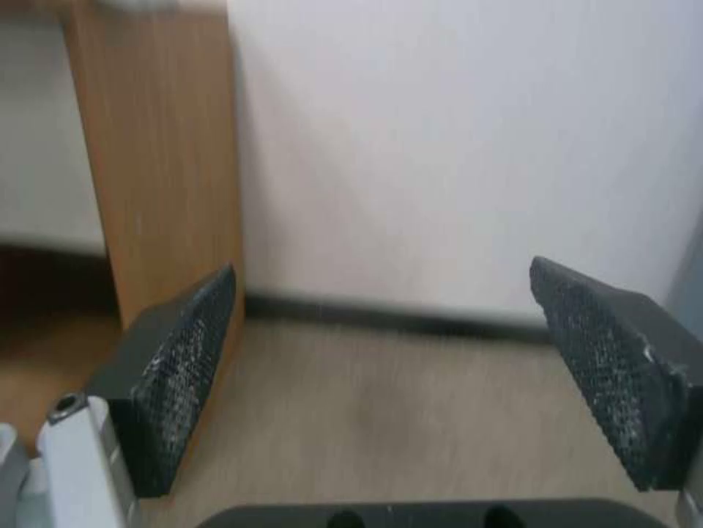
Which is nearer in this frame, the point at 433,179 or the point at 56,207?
the point at 56,207

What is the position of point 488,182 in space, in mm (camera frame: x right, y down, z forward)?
(251, -110, 649)

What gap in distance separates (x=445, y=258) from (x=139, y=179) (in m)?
0.532

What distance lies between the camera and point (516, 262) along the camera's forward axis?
700mm

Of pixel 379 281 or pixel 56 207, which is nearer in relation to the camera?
pixel 56 207

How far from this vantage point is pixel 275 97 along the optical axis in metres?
0.611

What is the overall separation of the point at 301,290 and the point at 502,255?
0.409 metres

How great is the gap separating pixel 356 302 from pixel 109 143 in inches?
19.99

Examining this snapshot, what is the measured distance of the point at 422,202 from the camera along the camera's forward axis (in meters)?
0.668

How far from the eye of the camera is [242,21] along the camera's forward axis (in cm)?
57.2

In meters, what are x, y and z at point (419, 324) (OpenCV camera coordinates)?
(0.145, 0.100, 0.758)

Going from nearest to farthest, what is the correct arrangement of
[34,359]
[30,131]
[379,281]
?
[30,131] → [34,359] → [379,281]

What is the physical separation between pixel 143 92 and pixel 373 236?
43.1 centimetres

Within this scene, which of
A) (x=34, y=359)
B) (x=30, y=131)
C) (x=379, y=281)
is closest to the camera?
(x=30, y=131)

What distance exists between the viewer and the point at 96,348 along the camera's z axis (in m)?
0.568

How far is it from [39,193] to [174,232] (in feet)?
0.443

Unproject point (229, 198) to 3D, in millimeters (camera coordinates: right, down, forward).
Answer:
(-211, -82, 611)

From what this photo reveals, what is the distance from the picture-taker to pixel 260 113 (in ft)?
2.036

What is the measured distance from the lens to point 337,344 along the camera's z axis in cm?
72.4

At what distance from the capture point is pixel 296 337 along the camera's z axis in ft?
2.380

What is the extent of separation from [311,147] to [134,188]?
0.334 m

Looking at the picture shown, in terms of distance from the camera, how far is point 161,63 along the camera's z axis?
0.387 metres

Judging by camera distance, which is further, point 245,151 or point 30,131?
point 245,151
